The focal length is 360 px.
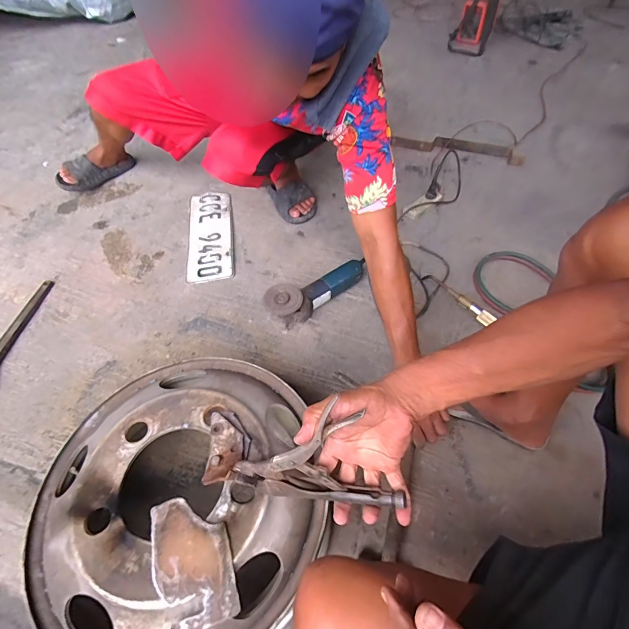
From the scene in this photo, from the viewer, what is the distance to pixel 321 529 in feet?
1.64

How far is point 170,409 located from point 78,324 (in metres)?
0.57

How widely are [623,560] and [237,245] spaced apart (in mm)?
1042

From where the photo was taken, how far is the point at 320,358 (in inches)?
33.83

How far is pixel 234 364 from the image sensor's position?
667 mm

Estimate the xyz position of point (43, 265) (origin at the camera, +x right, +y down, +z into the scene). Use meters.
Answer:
(-0.843, -0.154, 1.114)

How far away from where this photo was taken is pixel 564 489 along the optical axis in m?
0.68

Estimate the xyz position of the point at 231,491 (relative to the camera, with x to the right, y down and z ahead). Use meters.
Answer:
(-0.115, 0.245, 0.495)

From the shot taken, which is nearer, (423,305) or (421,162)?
(423,305)

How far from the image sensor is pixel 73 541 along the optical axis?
474mm

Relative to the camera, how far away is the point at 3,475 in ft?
2.44

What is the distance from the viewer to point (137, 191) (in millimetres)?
1315

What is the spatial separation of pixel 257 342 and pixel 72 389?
0.45m

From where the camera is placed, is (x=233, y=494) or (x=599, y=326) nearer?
(x=599, y=326)

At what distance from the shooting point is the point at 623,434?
0.43 meters

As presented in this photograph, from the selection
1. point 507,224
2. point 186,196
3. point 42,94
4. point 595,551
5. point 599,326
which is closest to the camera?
point 599,326

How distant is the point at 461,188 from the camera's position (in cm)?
121.6

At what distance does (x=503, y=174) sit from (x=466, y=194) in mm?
214

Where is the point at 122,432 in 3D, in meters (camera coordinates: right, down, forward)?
(-0.301, 0.185, 0.561)

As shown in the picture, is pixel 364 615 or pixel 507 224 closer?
pixel 364 615

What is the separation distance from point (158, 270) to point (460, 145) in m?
1.18

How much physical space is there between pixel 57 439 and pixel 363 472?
71.9 cm

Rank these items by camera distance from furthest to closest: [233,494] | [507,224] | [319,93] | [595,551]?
[507,224], [319,93], [233,494], [595,551]
